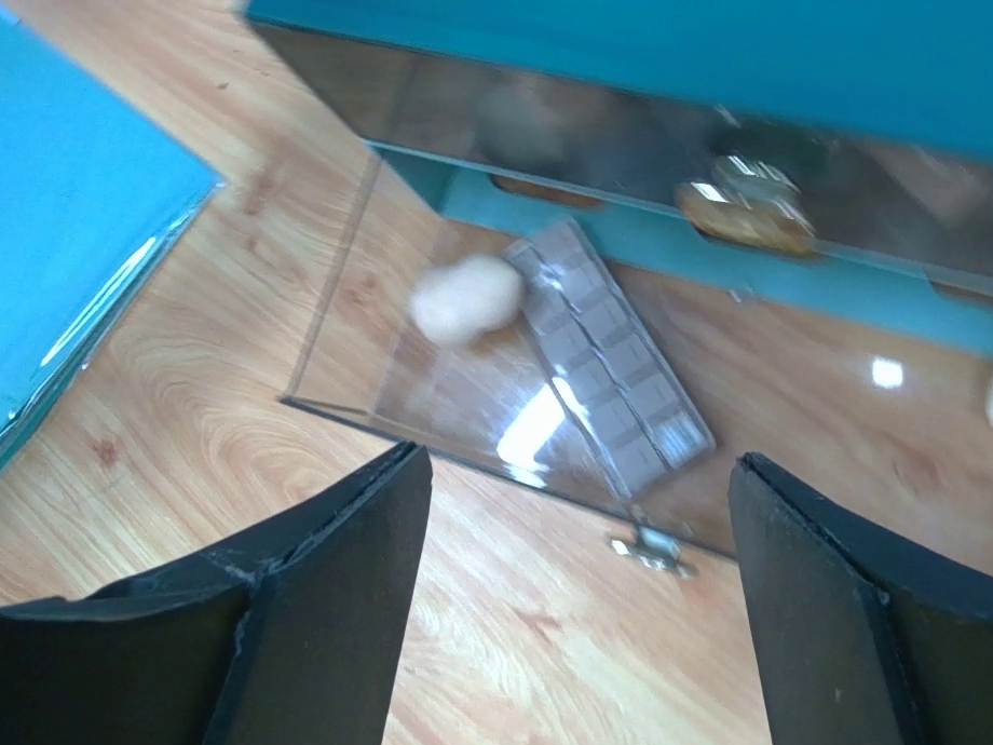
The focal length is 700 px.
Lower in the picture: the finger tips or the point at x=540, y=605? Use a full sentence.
The point at x=540, y=605 is lower in the picture.
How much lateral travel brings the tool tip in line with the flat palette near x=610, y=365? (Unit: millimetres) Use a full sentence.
Taken left-right from the claw, the flat palette near x=610, y=365 is located 15 mm to the right.
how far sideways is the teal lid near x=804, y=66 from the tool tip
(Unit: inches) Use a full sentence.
The left-right offset of the teal lid near x=804, y=66 with respect to the end effector is 2.3 in to the right.
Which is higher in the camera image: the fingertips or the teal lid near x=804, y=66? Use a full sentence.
In the camera image, the teal lid near x=804, y=66 appears higher than the fingertips.
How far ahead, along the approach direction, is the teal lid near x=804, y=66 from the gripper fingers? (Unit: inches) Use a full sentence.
Counting only the direction the gripper points, the teal lid near x=804, y=66 is ahead of the jaw tips by 3.7 in.
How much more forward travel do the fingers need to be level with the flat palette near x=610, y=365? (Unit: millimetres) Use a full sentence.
In the gripper's forward direction, the gap from the tips to the flat palette near x=610, y=365 measures 127 mm.
